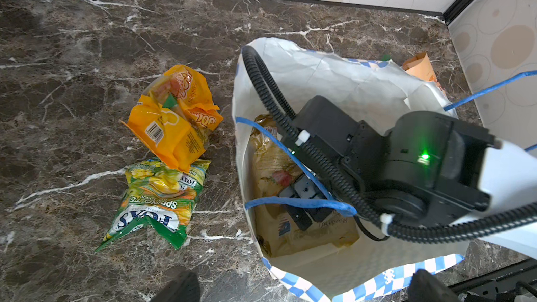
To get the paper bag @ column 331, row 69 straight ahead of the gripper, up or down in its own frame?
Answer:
Up.
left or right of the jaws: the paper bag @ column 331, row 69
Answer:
Right.
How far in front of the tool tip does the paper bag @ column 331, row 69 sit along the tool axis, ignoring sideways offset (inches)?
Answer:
9.0 inches.
